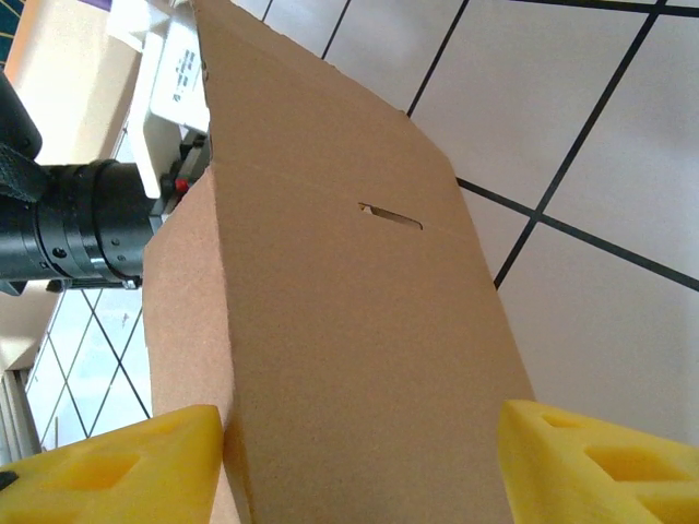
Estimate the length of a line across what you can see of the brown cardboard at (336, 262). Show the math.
True size ≈ 15.0 cm
Endpoints: (145, 262), (484, 262)
Apparent size = 484 - 145 = 339 px
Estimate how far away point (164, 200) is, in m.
0.187
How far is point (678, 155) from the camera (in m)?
0.173
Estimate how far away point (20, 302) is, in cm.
64.2
